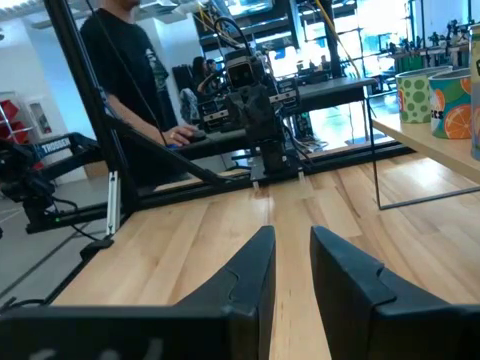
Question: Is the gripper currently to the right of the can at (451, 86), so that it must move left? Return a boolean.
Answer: false

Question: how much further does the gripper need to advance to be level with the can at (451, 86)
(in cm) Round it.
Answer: 22 cm

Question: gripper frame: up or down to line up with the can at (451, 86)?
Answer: up

